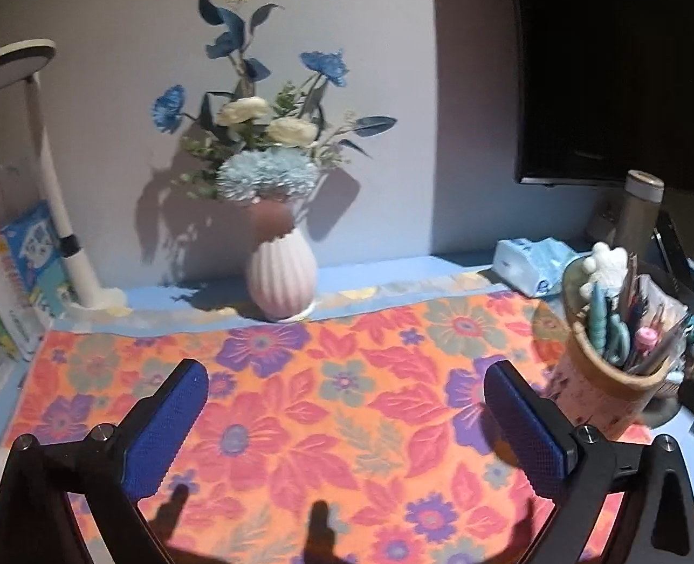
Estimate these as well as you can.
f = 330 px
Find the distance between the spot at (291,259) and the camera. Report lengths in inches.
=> 15.2
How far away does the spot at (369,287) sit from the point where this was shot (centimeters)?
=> 48.6
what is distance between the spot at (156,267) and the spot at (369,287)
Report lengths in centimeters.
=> 36.8
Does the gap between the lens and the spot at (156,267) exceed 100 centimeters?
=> no
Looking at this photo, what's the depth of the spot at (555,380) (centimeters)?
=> 21.9
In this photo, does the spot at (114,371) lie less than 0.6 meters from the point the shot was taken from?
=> yes
